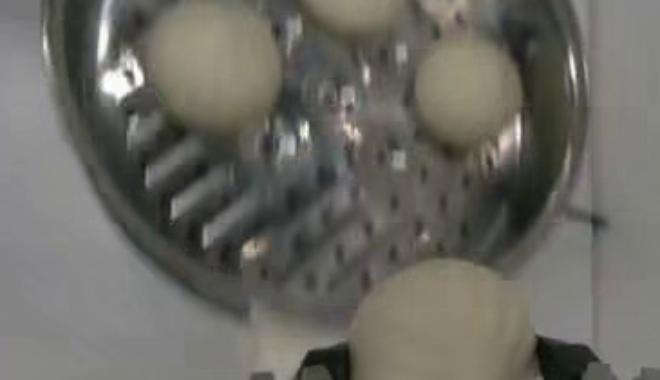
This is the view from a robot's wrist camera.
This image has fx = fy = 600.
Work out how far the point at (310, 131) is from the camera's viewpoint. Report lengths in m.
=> The range from the camera to the point at (310, 131) is 0.386 m.
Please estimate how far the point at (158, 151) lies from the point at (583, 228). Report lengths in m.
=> The real-world distance between the point at (158, 151) and the point at (583, 228) is approximately 0.415 m.
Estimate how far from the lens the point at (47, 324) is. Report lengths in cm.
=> Measured from the camera, the point at (47, 324) is 46.3 cm away.
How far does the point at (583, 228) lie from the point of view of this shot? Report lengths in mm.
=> Seen from the camera, the point at (583, 228) lies at a depth of 572 mm.
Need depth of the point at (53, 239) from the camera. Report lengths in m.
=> The depth of the point at (53, 239) is 0.477 m.
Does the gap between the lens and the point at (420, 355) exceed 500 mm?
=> no
